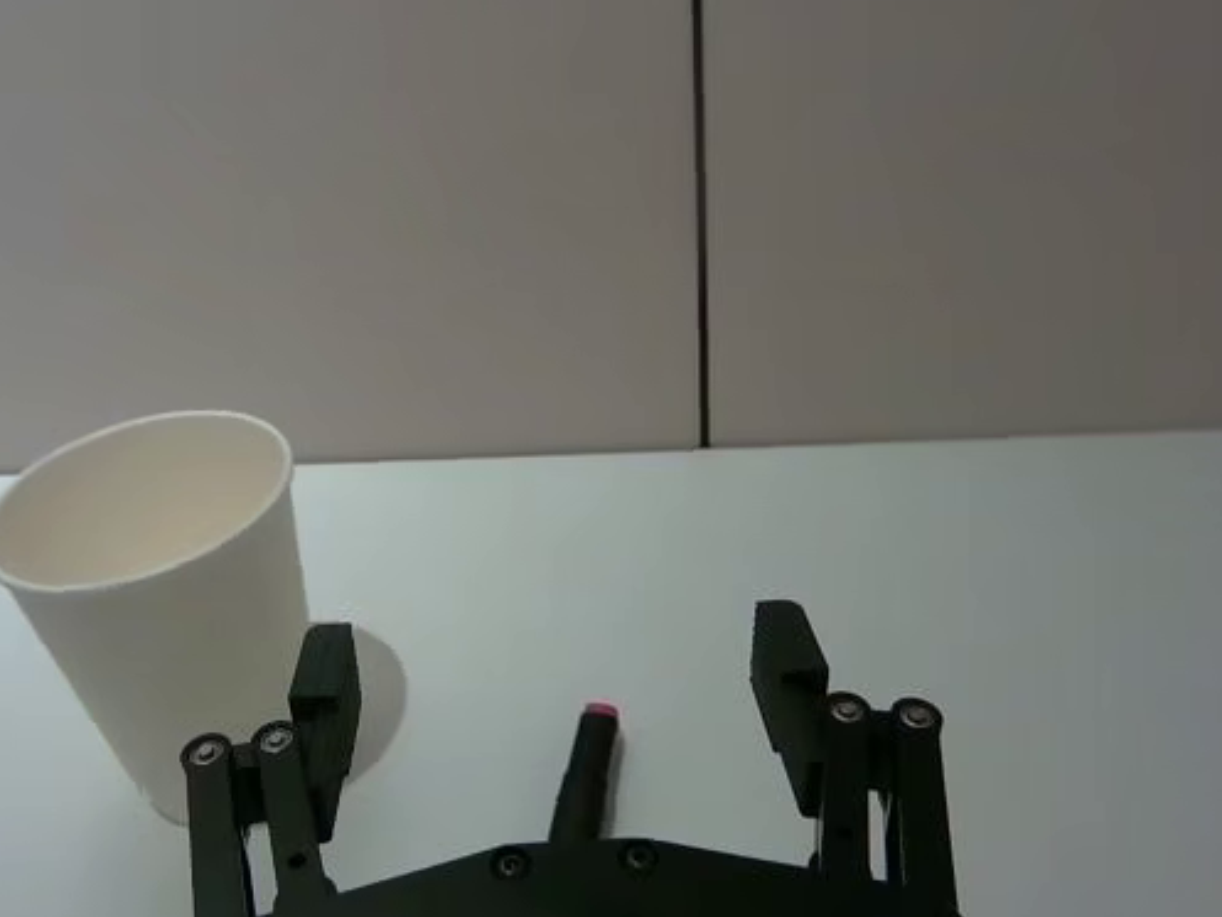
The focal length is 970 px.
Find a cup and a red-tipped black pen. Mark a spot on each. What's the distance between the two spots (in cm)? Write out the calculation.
Cup: at (124, 502), depth: about 32.0 cm
Red-tipped black pen: at (581, 797), depth: about 29.2 cm
Offset across the image: about 17.3 cm
Depth offset = 32.0 - 29.2 = 2.8 cm
Straight-line distance = sqrt(offset across the image^2 + depth offset^2) = sqrt(17.3^2 + 2.8^2) = 17.5 cm
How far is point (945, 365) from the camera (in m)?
0.436
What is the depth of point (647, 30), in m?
0.371
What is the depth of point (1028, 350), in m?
0.429
